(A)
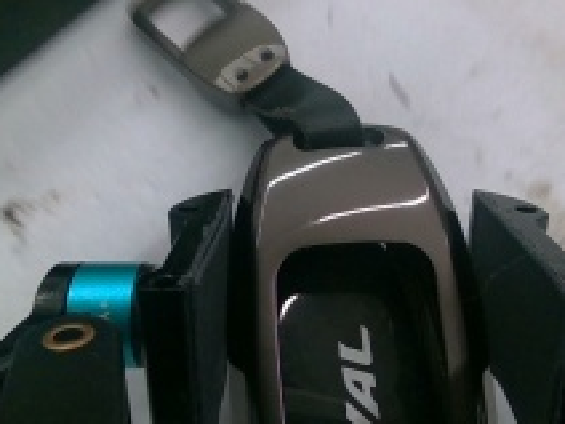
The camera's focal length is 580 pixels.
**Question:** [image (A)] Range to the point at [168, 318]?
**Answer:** Roughly 7.4 cm.

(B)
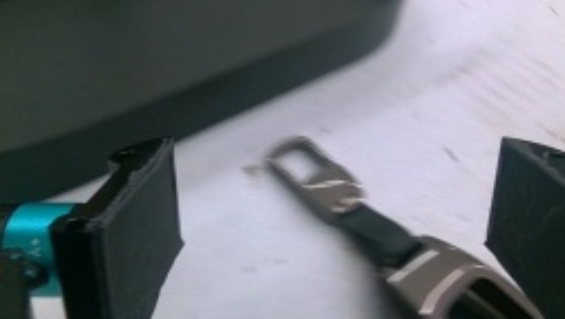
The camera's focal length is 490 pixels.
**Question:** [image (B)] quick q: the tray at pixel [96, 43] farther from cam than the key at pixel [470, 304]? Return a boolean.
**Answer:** True

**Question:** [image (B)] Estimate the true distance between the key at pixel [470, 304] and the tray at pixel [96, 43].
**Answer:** Roughly 20.2 cm.

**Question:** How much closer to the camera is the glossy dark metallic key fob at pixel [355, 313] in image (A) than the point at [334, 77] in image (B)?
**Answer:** 14.9 cm.

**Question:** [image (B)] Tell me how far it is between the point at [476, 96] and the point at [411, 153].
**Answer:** Roughly 5.8 cm.

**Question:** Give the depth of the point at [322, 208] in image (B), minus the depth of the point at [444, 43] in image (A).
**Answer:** 4.6 cm.

